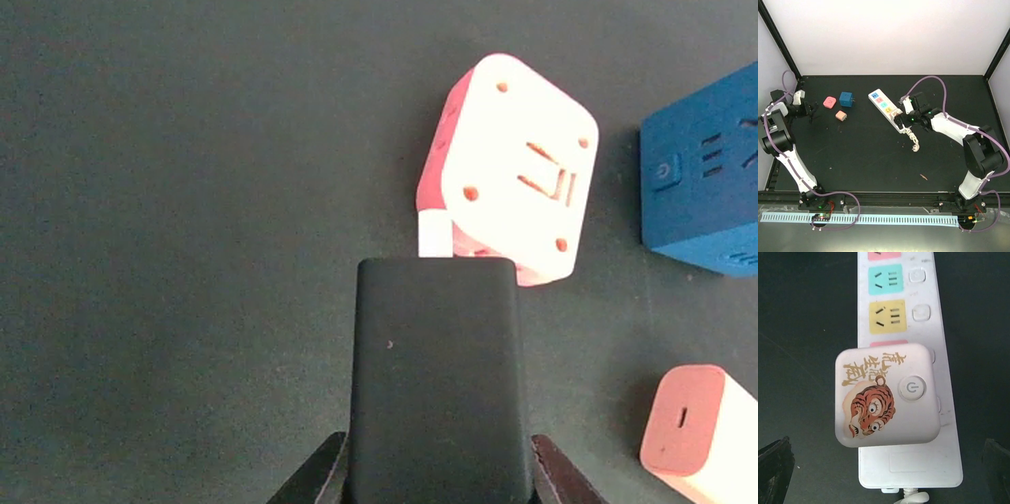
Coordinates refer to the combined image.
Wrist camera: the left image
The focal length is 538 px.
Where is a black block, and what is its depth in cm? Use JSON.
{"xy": [437, 368], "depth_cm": 8.2}
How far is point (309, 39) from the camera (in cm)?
15.6
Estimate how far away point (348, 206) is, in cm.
15.3
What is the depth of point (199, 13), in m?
0.141
